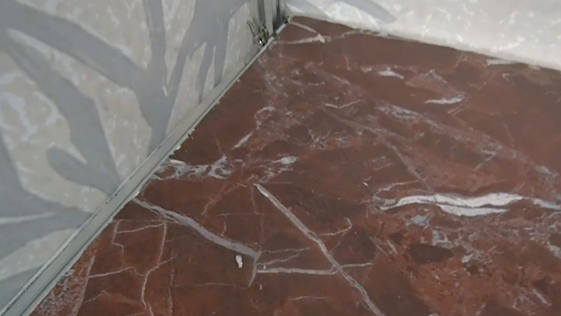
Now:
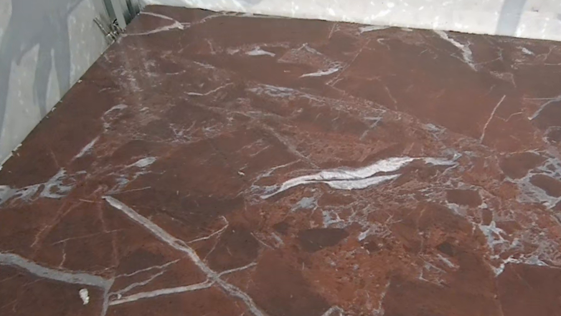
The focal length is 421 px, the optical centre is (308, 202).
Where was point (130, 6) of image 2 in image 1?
[278, 13]
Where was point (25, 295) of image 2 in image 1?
[197, 251]
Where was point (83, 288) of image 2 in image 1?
[238, 255]
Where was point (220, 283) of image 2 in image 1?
[342, 274]
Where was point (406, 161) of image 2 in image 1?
[515, 199]
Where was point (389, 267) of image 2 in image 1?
[486, 291]
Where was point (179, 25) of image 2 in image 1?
[321, 38]
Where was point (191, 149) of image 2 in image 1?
[325, 155]
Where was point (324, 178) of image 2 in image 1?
[437, 201]
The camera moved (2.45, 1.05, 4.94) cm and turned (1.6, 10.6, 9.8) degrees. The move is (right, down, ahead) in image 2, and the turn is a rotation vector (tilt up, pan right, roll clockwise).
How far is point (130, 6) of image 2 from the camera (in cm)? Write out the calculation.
Match in image 1: (278, 13)
Lens distortion: small, but non-square pixels can throw off triangulation
Depth by eye: about 43.7 cm
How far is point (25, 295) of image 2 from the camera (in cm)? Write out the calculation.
Match in image 1: (197, 251)
Lens distortion: small, but non-square pixels can throw off triangulation
Depth by eye: about 20.7 cm
